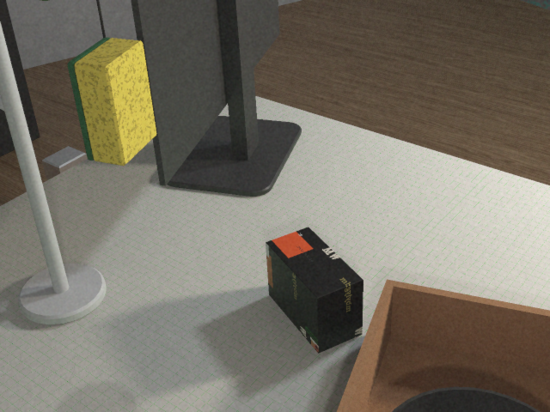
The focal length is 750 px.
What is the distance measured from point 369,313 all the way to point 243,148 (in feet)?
1.25

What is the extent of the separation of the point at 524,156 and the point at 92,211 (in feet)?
6.13

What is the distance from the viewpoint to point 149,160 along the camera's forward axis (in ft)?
3.90

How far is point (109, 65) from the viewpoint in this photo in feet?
2.07

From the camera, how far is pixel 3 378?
0.81 meters

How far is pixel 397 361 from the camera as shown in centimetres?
80.1

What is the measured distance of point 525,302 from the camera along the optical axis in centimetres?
87.3

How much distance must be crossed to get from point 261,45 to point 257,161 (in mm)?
216

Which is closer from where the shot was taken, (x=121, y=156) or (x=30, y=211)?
(x=121, y=156)

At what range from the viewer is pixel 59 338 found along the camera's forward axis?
85.9cm

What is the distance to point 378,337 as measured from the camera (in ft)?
2.47

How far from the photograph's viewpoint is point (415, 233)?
0.99 m

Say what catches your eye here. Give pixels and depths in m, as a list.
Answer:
- box (314,288): 0.787 m
- monitor (199,87): 0.996 m
- sponge (113,99): 0.643 m

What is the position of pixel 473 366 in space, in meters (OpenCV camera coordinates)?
(0.208, 0.169, 0.789)

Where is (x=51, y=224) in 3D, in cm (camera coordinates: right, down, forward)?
(-25.5, 2.1, 85.5)

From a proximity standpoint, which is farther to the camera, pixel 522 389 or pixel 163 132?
pixel 163 132

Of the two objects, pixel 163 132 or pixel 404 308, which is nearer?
pixel 404 308

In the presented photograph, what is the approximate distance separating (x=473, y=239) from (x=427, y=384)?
0.27 meters
